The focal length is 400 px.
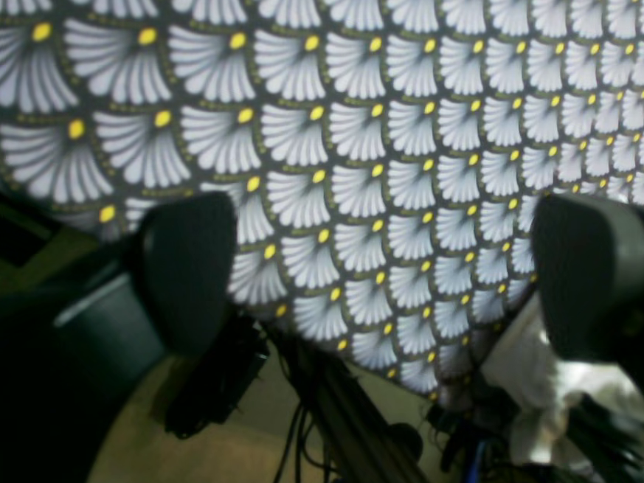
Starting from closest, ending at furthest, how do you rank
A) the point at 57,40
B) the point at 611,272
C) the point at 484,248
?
the point at 611,272, the point at 57,40, the point at 484,248

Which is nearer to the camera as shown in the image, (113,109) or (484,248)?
(113,109)

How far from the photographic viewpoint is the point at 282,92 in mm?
165

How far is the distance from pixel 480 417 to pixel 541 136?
0.188 m

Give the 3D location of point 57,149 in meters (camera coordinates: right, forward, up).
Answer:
(-0.087, 0.149, 0.031)

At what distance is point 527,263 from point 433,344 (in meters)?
0.080

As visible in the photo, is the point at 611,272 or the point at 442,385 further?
the point at 442,385

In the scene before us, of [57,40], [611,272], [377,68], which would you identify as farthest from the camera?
[377,68]

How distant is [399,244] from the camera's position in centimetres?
20.3

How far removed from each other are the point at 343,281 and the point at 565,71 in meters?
0.173

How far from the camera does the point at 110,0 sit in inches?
5.56

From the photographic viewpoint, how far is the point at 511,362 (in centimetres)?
23.5

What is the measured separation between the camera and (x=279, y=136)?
0.557 feet

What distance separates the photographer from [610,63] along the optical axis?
0.708 ft

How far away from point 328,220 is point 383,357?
8.4 cm

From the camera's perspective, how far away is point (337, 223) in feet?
0.623

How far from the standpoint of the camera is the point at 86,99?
14.7cm

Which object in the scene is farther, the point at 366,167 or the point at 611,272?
the point at 366,167

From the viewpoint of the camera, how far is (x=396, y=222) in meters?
0.199

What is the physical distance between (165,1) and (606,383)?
0.936ft

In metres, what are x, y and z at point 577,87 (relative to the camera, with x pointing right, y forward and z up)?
(0.150, 0.213, 0.091)

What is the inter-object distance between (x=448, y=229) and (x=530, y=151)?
6.8 cm

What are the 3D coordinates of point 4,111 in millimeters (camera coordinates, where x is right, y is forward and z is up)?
(-98, 142, 41)
